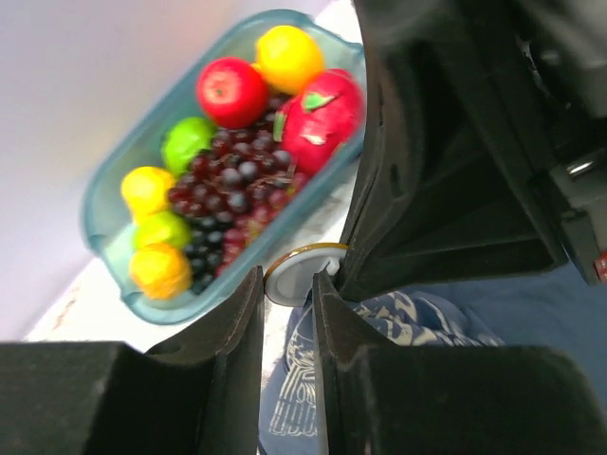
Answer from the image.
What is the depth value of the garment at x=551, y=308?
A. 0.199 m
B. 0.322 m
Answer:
B.
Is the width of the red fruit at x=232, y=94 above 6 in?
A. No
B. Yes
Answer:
A.
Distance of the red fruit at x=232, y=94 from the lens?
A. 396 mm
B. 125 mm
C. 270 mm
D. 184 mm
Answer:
A.
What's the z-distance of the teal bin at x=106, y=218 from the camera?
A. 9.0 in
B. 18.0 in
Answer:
B.
